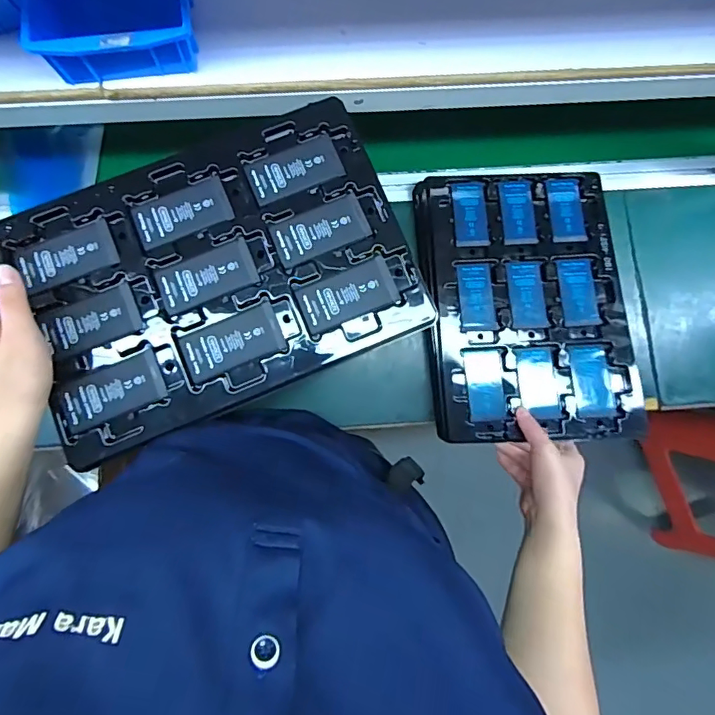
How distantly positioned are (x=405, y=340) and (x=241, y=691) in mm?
480

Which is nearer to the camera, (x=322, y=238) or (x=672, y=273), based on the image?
(x=322, y=238)

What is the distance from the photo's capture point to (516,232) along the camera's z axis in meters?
0.639

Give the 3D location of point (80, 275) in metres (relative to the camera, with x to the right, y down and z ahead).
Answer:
(-0.243, -0.074, 0.411)

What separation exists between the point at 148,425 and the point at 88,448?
0.052m

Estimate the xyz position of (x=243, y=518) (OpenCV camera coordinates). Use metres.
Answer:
(-0.062, 0.081, 0.276)

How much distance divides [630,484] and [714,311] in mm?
923

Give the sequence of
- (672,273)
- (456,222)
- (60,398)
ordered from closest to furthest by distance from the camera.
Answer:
(60,398)
(456,222)
(672,273)

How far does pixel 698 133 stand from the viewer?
73.1 cm

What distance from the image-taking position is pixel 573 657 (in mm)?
468

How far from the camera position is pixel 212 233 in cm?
42.4

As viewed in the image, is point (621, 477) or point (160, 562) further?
point (621, 477)

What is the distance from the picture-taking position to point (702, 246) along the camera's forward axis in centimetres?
73.0

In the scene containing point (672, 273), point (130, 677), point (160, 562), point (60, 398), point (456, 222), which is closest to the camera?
point (130, 677)

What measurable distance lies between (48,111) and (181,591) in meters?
0.519

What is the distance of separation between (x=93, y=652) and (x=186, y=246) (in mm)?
304

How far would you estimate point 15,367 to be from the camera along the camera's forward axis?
366mm

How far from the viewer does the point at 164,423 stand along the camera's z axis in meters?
0.418

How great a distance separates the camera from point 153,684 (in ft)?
0.689

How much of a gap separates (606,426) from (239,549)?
500mm

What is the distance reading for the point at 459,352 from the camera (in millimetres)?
631

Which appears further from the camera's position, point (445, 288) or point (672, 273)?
point (672, 273)

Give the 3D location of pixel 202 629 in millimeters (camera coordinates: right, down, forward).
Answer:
(-68, 113, 230)
